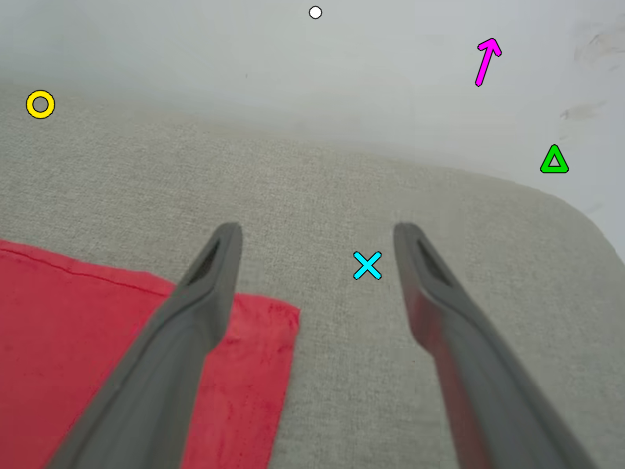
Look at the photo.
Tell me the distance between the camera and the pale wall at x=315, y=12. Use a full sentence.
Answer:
The depth of the pale wall at x=315, y=12 is 17.1 inches.
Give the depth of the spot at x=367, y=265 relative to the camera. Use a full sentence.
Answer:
Judging by eye, the spot at x=367, y=265 is 10.6 inches from the camera.
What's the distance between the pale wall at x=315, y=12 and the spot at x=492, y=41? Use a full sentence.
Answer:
The vector from the pale wall at x=315, y=12 to the spot at x=492, y=41 has a length of 8.2 inches.
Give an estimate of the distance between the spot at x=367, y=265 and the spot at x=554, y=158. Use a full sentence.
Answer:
The distance separating the spot at x=367, y=265 and the spot at x=554, y=158 is roughly 16.2 inches.
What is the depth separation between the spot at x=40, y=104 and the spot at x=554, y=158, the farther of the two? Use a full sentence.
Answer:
How much farther the spot at x=554, y=158 is than the spot at x=40, y=104 from the camera: 6.8 inches.
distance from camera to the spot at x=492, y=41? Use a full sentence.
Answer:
The z-distance from the camera to the spot at x=492, y=41 is 16.9 inches.
